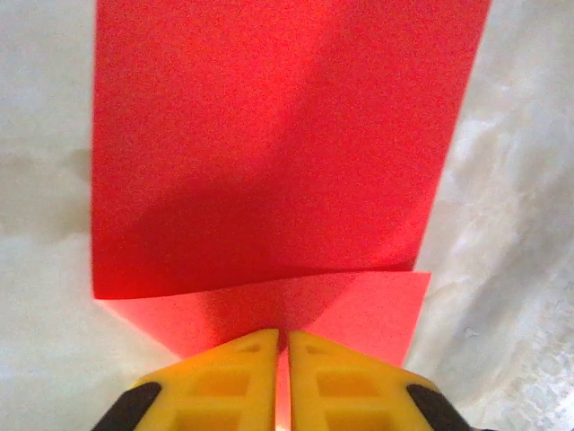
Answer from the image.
depth from camera for the spot at (334, 145)
(in inches) -> I'd say 3.4 inches.
In terms of depth, which comes first from the camera: the spot at (172, 314) or the spot at (339, 243)? -> Closer: the spot at (172, 314)
Let me know the depth of the sheet @ (269, 153). (in inches) -> Around 3.1 inches.
Is it the case that the spot at (460, 34) lies farther from the camera than the spot at (242, 386)? Yes or no? -> yes
what depth is the spot at (341, 88) at
(in inches) -> That's 3.3 inches.
Give the depth of the spot at (85, 284) relative to the camera. (in inches) -> I'd say 2.6 inches.
